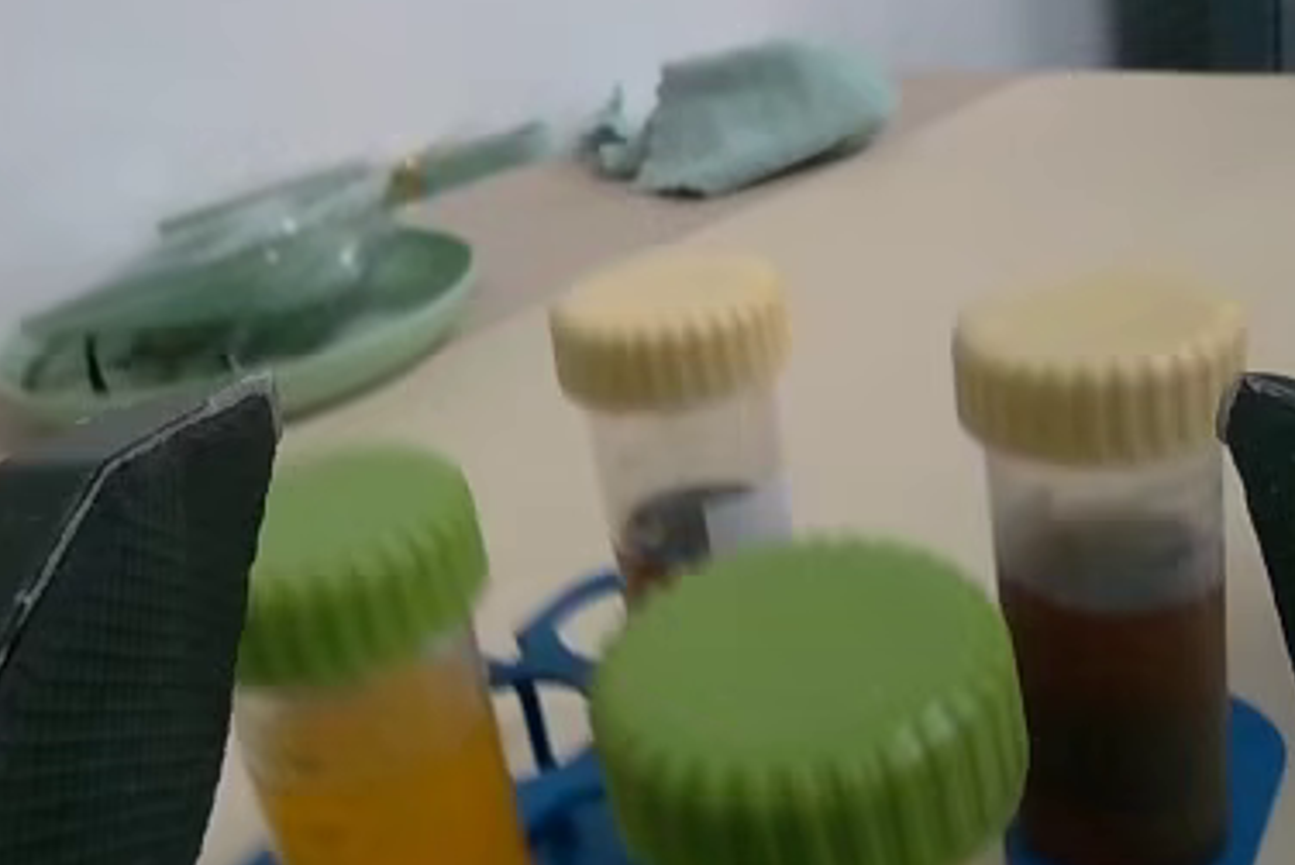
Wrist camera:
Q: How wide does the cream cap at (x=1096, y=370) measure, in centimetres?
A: The cream cap at (x=1096, y=370): about 3.1 centimetres.
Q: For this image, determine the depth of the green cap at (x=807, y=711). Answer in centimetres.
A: Close to 10.2 centimetres.
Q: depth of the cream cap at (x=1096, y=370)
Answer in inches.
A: Somewhere near 5.8 inches.
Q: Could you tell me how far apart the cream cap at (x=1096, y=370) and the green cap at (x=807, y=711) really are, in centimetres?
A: It comes to 6.3 centimetres.
